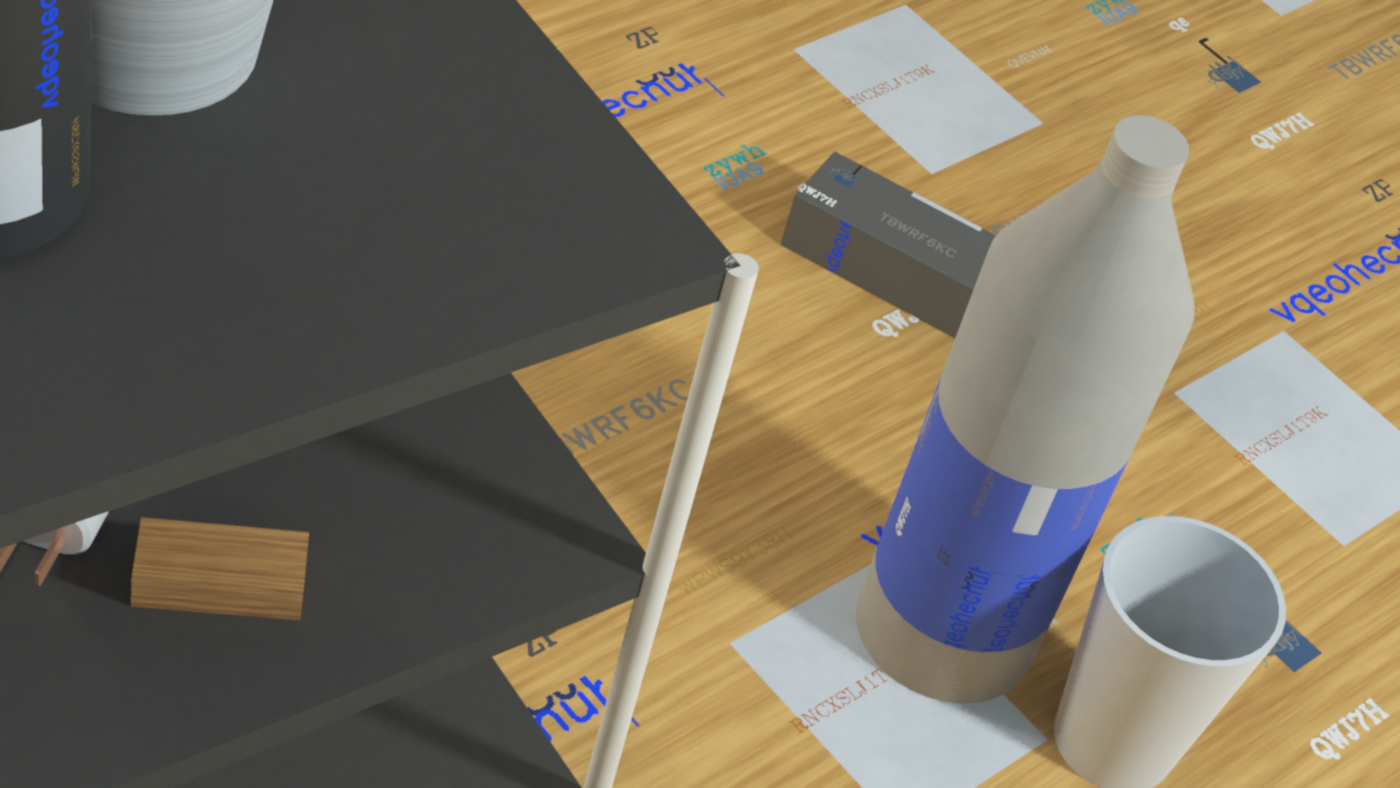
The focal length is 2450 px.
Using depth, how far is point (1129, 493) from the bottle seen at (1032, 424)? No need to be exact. approximately 265 millimeters
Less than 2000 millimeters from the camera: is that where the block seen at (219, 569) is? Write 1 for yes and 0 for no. 1
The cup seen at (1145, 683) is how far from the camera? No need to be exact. approximately 1051 millimeters
